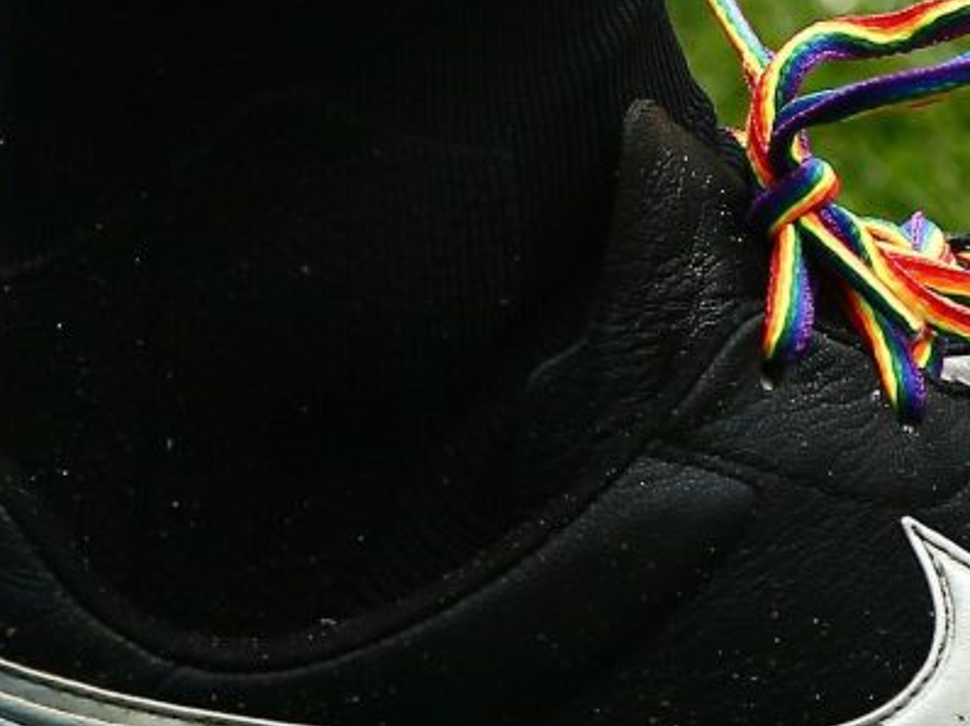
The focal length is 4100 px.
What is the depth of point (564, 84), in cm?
54.8
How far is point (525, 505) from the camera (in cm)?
54.5
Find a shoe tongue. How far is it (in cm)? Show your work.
Position in the image: (661, 266)
Edge pixels: (612, 405), (705, 137)
Size in the image = sqrt((705 - 612)**2 + (405 - 137)**2) = 284 px
Physical size ~ 3.8 cm
Depth = focal length * physical size / size in the image = 4100 * 3.8 / 284 = 54.9 cm
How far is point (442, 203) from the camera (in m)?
0.541
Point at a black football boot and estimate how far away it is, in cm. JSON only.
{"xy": [856, 612], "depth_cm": 55.5}
